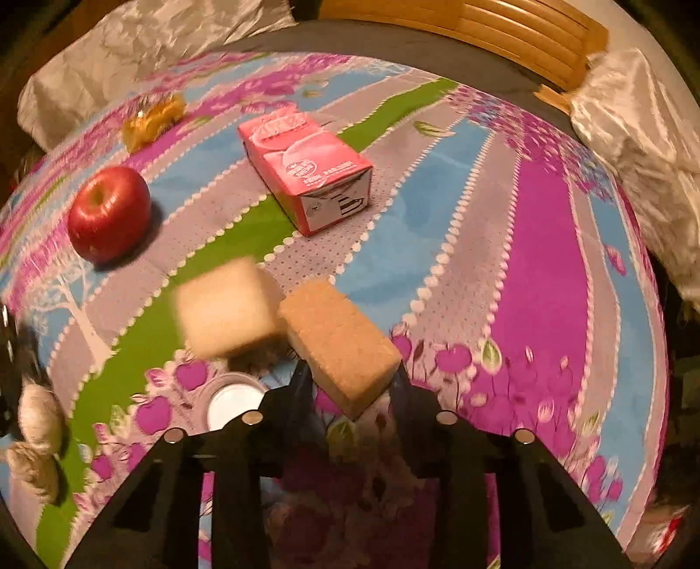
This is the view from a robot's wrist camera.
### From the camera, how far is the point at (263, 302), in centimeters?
about 10.5 cm

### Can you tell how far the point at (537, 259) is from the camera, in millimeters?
about 160 mm

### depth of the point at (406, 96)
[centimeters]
about 29.0 cm

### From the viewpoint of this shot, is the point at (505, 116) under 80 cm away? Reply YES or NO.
YES

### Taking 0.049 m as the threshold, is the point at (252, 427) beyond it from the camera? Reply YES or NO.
YES

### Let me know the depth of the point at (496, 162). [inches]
about 8.7 in

